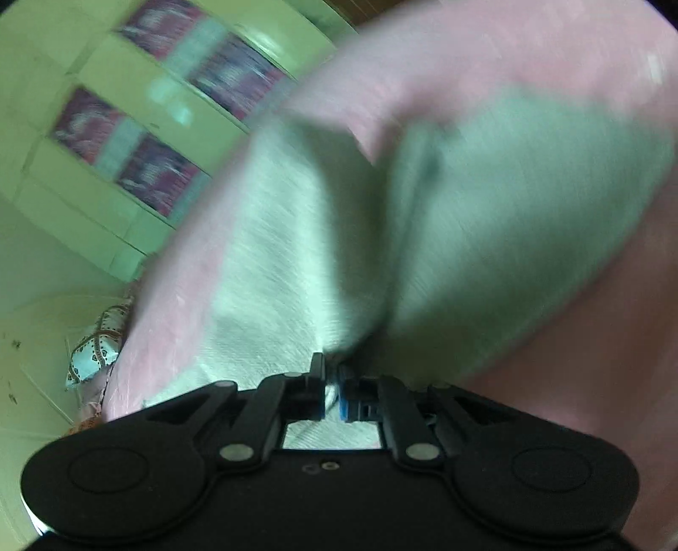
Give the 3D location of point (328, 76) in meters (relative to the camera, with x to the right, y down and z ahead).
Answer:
(-0.011, -0.540, 0.678)

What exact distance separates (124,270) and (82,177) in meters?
0.723

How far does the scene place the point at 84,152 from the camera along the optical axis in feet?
4.422

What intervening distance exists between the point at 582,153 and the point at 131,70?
204.1cm

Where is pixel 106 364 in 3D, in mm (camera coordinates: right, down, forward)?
(-830, 276, 921)

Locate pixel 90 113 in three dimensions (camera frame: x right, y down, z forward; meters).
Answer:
(-1.434, -1.035, 1.235)

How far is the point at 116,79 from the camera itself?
3.908 feet

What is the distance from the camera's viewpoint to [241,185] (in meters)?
0.666

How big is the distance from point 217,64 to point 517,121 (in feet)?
6.047

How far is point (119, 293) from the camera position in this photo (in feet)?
5.847

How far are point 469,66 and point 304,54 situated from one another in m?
1.696

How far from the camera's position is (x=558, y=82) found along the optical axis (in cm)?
15.7

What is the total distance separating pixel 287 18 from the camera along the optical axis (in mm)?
1313

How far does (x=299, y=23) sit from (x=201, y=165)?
1054mm

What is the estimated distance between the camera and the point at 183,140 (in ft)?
5.124

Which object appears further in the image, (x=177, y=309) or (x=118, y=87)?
(x=118, y=87)

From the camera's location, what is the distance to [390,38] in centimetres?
50.3

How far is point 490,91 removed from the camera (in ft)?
0.698

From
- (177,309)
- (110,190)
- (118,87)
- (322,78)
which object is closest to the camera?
(177,309)

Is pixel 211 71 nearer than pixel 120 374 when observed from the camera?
No

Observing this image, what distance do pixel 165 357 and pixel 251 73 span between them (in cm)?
168.0

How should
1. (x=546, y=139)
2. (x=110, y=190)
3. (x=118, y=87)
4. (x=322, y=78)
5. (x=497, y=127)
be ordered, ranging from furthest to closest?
(x=110, y=190), (x=118, y=87), (x=322, y=78), (x=497, y=127), (x=546, y=139)

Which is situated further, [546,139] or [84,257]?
[84,257]
